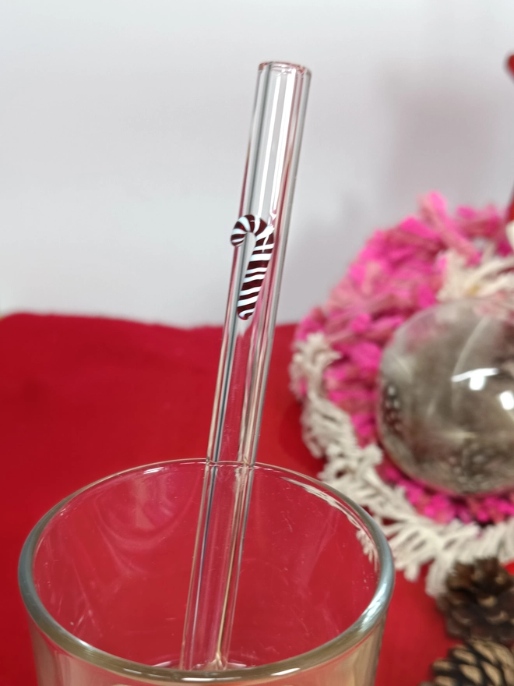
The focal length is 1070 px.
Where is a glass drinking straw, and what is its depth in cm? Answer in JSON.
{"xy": [246, 362], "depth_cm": 19.5}
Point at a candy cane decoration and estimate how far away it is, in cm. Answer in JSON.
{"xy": [255, 259], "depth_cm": 18.8}
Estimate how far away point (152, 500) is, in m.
0.207
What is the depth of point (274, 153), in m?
0.187
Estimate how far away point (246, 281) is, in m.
0.190
